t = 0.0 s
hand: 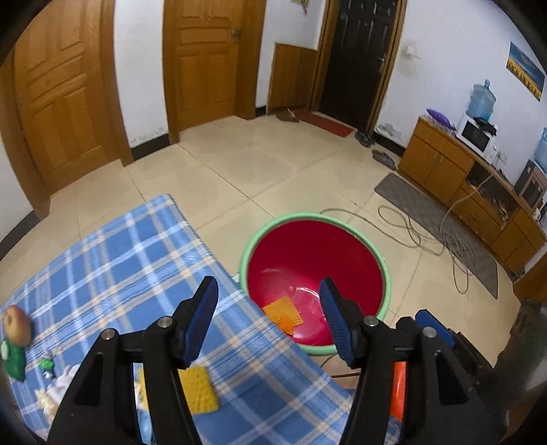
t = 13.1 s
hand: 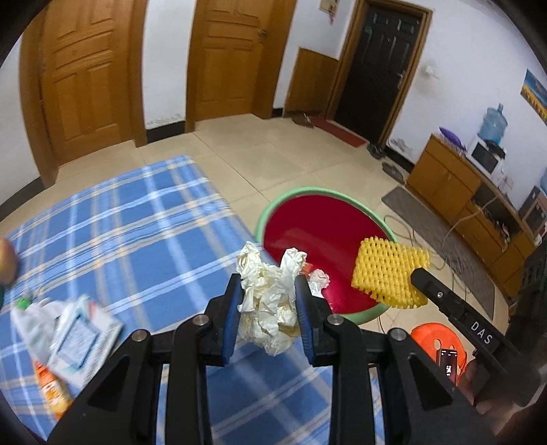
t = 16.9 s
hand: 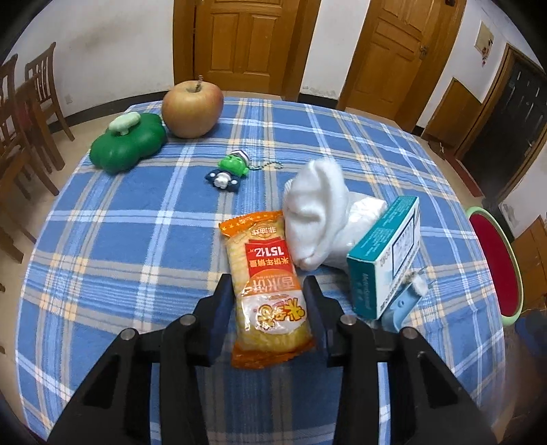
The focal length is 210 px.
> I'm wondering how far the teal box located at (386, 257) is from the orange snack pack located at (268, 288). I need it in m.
0.068 meters
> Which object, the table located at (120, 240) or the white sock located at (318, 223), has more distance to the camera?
The table
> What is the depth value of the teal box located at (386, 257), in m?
0.104 meters
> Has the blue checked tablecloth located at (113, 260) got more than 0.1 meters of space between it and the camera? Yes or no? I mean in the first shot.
Yes
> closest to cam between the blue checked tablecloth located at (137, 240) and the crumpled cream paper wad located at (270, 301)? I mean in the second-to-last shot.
The crumpled cream paper wad
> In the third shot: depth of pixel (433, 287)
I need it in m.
0.145 meters
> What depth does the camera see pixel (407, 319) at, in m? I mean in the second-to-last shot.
0.786 meters
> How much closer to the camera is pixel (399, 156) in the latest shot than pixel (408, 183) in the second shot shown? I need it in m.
1.342 meters
